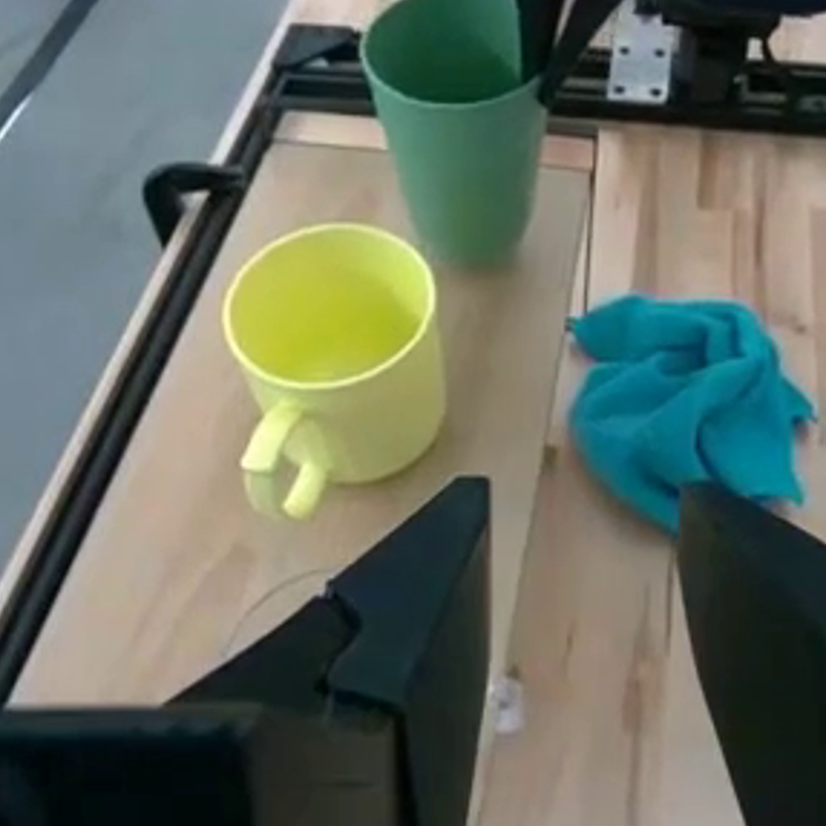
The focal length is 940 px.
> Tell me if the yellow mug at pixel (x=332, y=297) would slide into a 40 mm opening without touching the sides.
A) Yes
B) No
B
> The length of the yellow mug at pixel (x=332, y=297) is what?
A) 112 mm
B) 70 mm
A
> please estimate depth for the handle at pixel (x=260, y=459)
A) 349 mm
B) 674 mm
A
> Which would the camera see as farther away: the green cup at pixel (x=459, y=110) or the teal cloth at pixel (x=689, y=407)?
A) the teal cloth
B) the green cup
A
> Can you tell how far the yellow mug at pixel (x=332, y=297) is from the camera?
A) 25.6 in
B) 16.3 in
B
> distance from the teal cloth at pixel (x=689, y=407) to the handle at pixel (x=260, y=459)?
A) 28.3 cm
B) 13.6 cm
A
